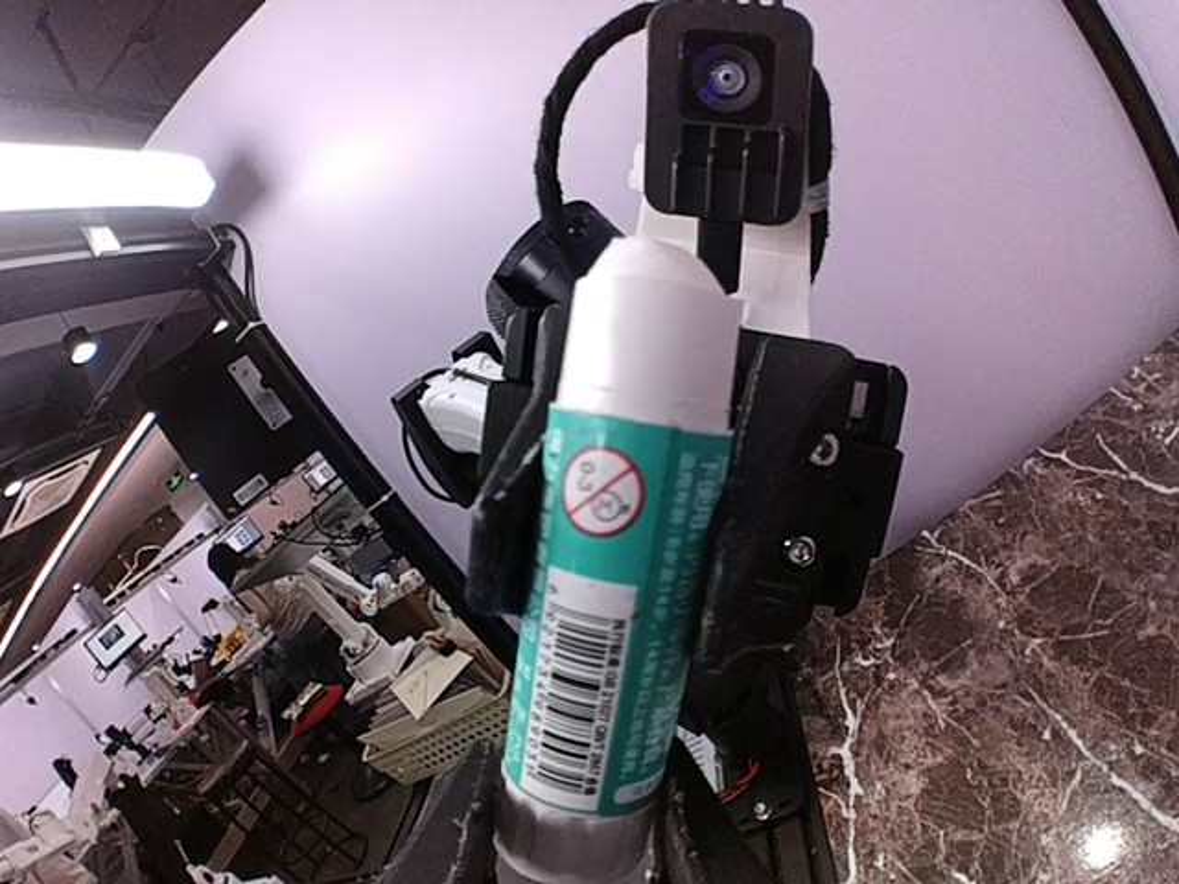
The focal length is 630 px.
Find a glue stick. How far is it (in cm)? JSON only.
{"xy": [636, 441], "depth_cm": 7.1}
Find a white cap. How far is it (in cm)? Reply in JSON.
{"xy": [653, 321], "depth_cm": 7.1}
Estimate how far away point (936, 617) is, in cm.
48.4
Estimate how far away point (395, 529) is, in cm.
70.2
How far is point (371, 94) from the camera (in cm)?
57.2
